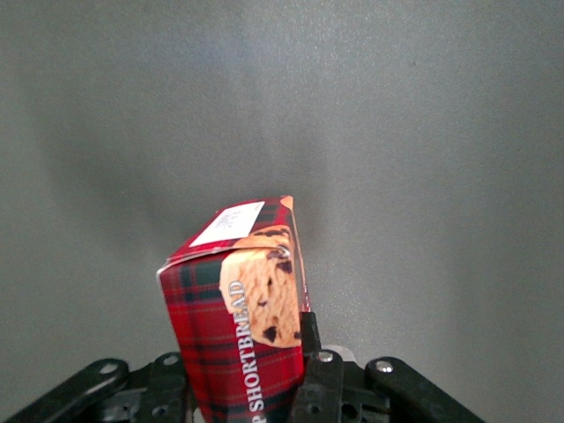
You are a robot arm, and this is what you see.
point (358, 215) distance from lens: 174 mm
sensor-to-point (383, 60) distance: 160 mm
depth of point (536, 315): 187 mm
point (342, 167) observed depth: 169 mm
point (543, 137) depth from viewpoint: 168 mm
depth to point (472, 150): 169 mm
